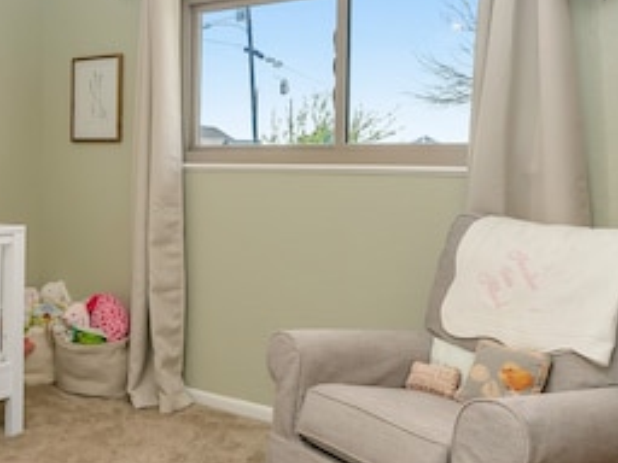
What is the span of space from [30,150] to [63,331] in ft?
3.25

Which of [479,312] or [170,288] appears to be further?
[170,288]

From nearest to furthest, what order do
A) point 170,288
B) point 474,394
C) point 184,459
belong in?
point 474,394
point 184,459
point 170,288

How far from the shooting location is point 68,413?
10.4 ft

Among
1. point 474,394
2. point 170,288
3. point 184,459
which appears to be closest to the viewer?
point 474,394

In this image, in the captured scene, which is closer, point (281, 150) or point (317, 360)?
point (317, 360)

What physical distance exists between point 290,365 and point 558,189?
3.34 feet

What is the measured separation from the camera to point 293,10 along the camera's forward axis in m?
3.35

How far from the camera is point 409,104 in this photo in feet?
10.2

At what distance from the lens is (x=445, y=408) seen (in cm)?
221

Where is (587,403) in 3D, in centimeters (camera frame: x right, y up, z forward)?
(59, -37, 195)

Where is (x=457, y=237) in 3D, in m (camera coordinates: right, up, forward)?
(0.45, -0.01, 2.63)

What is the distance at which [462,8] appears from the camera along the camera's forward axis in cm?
299

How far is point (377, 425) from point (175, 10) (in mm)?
2058

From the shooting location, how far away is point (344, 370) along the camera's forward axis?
7.81 ft

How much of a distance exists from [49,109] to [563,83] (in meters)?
2.46

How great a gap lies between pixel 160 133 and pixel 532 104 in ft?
4.81

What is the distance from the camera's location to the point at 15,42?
144 inches

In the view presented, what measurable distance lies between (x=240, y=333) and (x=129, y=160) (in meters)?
0.97

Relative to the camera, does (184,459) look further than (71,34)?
No

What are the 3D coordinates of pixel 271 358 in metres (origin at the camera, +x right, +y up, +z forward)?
(-0.12, -0.36, 2.35)

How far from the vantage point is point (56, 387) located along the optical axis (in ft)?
11.4

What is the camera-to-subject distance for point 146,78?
130 inches
